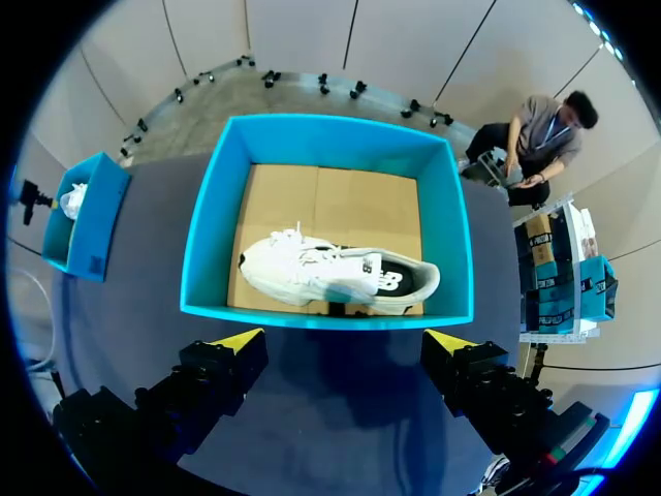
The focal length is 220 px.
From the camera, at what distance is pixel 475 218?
0.454 m

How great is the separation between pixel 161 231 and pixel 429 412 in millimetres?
679

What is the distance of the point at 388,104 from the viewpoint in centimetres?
156.4

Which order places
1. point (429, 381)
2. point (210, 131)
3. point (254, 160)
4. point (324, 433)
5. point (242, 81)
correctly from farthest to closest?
point (242, 81) → point (210, 131) → point (254, 160) → point (429, 381) → point (324, 433)

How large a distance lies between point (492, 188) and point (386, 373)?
54.2cm

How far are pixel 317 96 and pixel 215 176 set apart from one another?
1.730 m

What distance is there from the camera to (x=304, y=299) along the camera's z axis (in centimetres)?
30.6

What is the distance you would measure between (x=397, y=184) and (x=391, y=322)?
12.04 inches

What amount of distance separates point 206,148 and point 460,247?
5.650 feet

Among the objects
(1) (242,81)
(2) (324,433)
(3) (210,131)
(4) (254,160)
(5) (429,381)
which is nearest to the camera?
(2) (324,433)

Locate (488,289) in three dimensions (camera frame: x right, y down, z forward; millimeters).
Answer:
(328, 81, 417)

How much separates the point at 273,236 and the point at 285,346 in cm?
18.7

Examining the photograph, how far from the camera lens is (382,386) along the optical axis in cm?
34.0

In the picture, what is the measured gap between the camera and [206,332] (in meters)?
0.318

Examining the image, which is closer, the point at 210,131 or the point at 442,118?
the point at 210,131

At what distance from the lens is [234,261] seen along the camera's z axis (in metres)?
0.350

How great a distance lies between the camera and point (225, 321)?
12.98 inches

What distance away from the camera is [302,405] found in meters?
0.313

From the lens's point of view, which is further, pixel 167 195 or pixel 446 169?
pixel 167 195

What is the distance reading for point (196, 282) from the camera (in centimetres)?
23.2

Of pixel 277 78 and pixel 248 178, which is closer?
pixel 248 178

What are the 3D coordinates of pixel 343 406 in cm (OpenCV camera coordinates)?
(-0.3, 27.4, 32.3)

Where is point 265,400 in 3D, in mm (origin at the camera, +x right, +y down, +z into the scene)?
(-141, 261, 306)
